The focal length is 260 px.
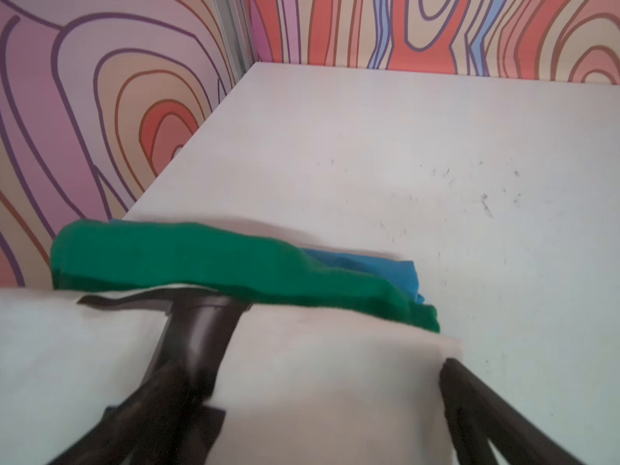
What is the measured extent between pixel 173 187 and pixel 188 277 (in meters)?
0.16

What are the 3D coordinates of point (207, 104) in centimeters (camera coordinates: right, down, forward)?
(-15.3, -17.8, 38.8)

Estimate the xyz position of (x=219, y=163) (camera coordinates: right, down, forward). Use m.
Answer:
(-0.094, -0.068, 0.273)

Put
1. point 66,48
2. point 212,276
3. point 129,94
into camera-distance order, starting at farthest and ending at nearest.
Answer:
point 129,94 > point 66,48 > point 212,276

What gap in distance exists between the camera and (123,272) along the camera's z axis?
0.14m

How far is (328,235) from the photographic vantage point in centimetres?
21.0

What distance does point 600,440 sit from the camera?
0.13m

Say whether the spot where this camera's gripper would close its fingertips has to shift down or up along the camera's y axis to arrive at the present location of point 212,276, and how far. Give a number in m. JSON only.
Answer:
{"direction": "up", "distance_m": 0.029}

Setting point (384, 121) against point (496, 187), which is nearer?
point (496, 187)

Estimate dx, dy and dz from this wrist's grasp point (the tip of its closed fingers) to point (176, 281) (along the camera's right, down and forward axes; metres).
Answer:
(-0.067, -0.027, 0.037)

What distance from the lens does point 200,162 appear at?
27.6cm

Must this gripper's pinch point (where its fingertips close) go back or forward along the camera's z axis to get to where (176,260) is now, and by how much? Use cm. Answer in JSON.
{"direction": "forward", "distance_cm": 4.1}

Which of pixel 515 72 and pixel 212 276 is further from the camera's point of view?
pixel 515 72

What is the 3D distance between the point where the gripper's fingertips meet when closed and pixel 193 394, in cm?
3.9

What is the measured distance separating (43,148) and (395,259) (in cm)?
30.1

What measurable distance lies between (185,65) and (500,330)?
1.378ft

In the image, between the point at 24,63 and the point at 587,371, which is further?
the point at 24,63

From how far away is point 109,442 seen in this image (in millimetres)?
62

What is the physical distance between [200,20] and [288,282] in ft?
1.27

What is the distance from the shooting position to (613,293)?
0.16 m

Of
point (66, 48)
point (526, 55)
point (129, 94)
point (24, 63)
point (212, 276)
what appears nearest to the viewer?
point (212, 276)

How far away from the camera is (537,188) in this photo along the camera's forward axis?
0.22 meters

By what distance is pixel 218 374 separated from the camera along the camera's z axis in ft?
0.29

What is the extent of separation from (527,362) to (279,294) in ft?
0.48

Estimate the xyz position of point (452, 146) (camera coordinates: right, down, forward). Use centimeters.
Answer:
(14.2, -8.0, 25.5)

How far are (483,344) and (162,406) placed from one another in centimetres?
16.7

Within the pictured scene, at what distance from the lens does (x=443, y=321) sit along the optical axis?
16.5 cm
